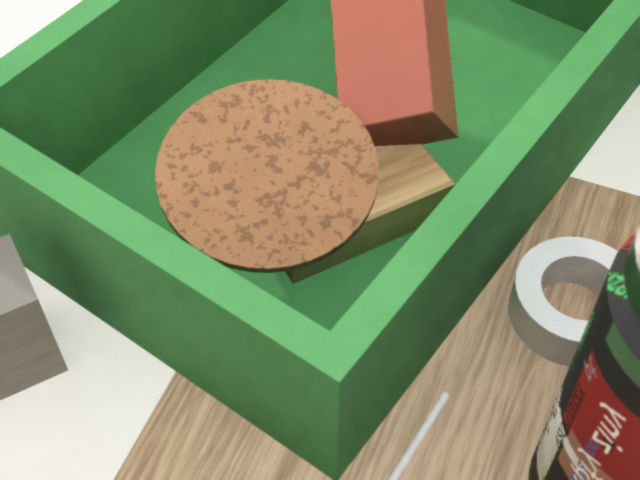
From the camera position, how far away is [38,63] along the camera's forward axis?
0.380 metres

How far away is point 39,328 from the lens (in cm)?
34.7

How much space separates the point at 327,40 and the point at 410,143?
111 mm

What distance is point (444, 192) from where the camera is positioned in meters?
0.402

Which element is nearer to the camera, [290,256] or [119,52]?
[290,256]

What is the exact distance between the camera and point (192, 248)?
318 millimetres

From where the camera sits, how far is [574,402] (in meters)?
0.276

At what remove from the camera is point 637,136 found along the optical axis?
45.6cm

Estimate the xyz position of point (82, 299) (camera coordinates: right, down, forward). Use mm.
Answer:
(-99, 25, 387)

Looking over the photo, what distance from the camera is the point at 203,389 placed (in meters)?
0.368

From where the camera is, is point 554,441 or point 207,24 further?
point 207,24

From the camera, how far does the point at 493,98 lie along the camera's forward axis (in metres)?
0.468

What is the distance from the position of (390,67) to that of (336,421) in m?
0.157

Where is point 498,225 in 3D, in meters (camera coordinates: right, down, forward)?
(0.070, -0.006, 0.364)

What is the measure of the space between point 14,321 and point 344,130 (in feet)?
0.491

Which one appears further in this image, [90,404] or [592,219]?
[592,219]

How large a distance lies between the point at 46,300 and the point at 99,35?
0.384ft
